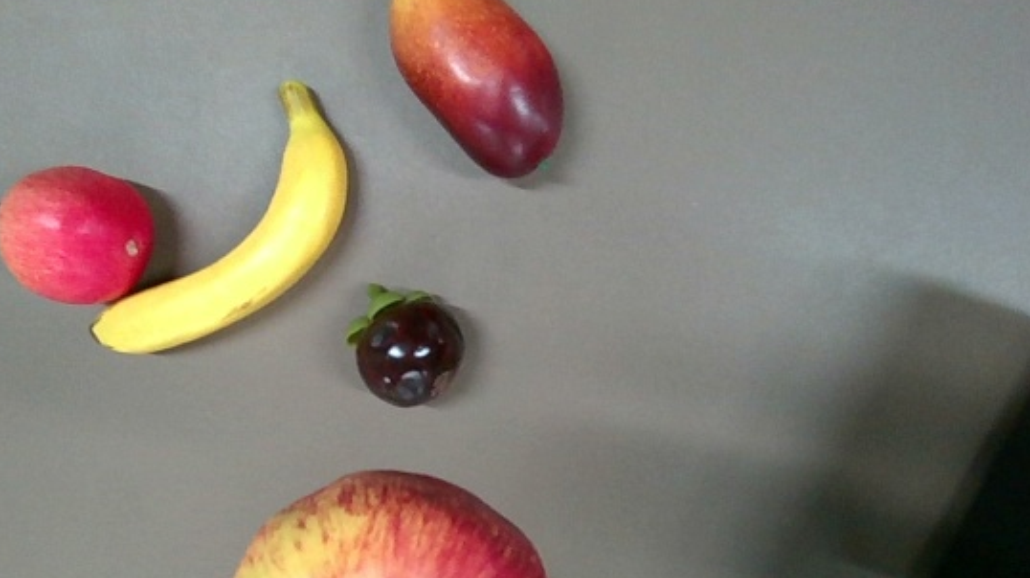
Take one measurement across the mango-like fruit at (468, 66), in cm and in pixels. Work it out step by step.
Actual size: about 6.2 cm
Opposite edges: (426, 104), (522, 19)
Apparent size = sqrt((522 - 426)^2 + (104 - 19)^2) = 128 px
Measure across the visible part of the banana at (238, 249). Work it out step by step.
Actual size: about 16.0 cm
Opposite edges: (159, 350), (332, 131)
Apparent size = sqrt((332 - 159)^2 + (350 - 131)^2) = 279 px
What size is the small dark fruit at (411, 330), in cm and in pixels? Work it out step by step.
Actual size: about 6.2 cm
Opposite edges: (380, 396), (429, 294)
Apparent size = sqrt((429 - 380)^2 + (396 - 294)^2) = 113 px
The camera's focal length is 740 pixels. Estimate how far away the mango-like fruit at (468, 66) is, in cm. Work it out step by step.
Distance from the camera = focal length * actual size / apparent size = 740 * 6.2 / 128 = 35.8 cm
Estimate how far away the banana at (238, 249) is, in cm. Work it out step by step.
Distance from the camera = focal length * actual size / apparent size = 740 * 16.0 / 279 = 42.4 cm
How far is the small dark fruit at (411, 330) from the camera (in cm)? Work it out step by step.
Distance from the camera = focal length * actual size / apparent size = 740 * 6.2 / 113 = 40.6 cm
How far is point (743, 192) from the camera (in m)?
0.409
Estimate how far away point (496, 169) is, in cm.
39.0
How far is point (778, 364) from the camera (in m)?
0.425
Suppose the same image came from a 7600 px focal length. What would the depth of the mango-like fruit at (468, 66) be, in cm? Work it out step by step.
Distance from the camera = focal length * actual size / apparent size = 7600 * 6.2 / 128 = 368.1 cm
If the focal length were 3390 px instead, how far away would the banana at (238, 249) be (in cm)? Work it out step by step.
Distance from the camera = focal length * actual size / apparent size = 3390 * 16.0 / 279 = 194.4 cm
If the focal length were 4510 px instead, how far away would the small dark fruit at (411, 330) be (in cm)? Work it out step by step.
Distance from the camera = focal length * actual size / apparent size = 4510 * 6.2 / 113 = 247.5 cm
